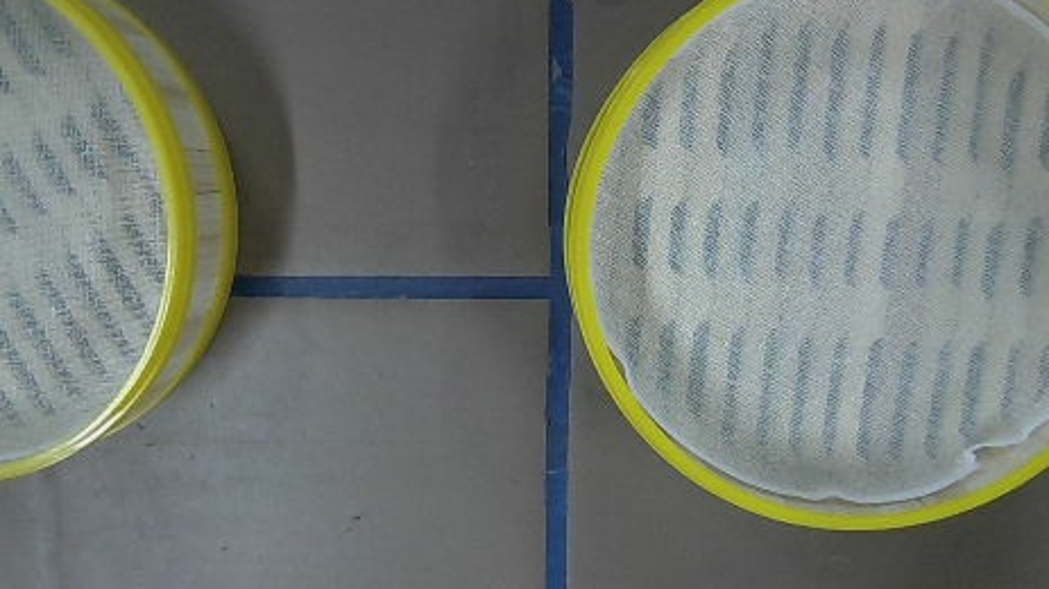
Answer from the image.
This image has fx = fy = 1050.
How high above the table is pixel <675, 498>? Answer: 0.0 inches
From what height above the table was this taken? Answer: 18.3 inches
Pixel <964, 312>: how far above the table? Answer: 0.9 inches
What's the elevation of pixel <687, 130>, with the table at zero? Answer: 0.9 inches
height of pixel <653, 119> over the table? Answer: 0.9 inches
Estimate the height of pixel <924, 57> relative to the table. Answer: 1.0 inches
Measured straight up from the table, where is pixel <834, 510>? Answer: 2.0 inches
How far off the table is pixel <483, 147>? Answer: 0.0 inches
